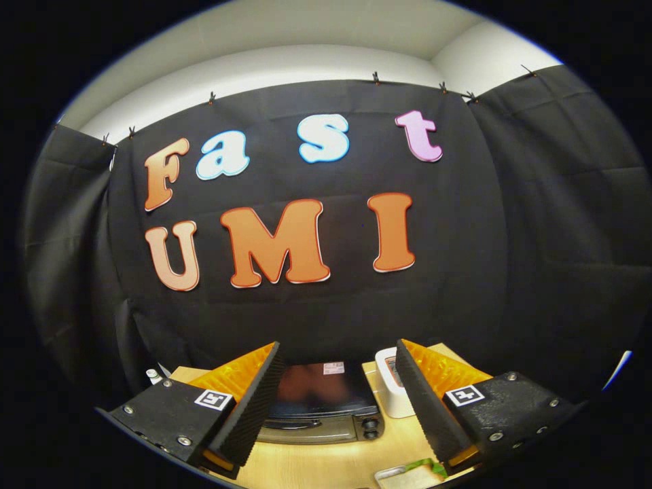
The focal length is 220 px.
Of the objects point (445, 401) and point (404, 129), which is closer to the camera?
point (445, 401)

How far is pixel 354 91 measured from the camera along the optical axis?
74.4cm

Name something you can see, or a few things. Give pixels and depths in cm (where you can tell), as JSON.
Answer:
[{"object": "tray", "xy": [401, 477]}, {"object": "white box", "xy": [389, 387], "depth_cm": 37.0}]

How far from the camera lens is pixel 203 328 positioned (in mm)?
727

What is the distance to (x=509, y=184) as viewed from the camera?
0.664 m

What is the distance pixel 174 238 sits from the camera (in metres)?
0.732

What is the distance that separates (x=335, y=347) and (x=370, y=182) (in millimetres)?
681

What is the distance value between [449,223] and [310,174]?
541 millimetres

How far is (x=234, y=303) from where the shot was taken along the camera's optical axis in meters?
0.724

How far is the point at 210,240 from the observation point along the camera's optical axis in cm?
72.6

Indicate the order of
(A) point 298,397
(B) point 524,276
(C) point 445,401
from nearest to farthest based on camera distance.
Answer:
(C) point 445,401 < (A) point 298,397 < (B) point 524,276

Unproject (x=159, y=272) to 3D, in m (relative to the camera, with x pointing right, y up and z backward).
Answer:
(-0.693, -0.120, -0.730)

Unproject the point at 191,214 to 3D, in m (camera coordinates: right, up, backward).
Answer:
(-0.513, 0.137, -0.731)

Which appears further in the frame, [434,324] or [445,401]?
[434,324]

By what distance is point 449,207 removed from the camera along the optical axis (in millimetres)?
732

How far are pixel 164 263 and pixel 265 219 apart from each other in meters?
0.486

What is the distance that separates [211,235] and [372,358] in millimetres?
787

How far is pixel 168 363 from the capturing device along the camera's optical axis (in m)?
0.722
